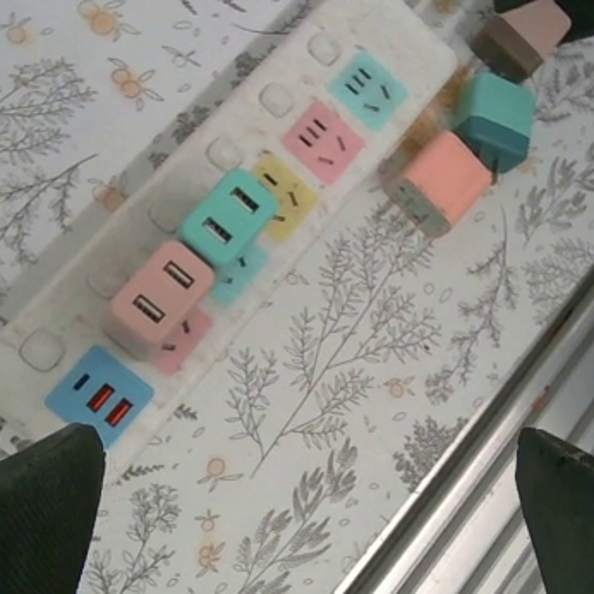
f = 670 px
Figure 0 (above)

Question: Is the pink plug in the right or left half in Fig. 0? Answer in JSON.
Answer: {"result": "right"}

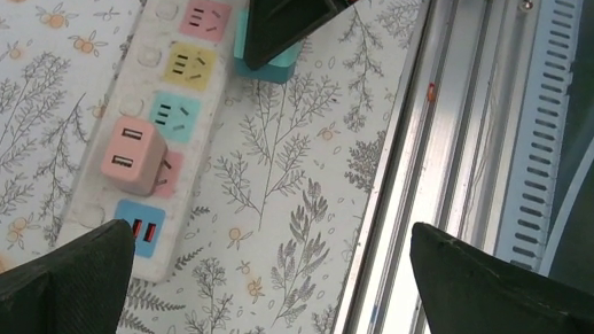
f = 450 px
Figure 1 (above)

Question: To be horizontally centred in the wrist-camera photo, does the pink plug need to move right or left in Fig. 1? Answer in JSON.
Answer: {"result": "right"}

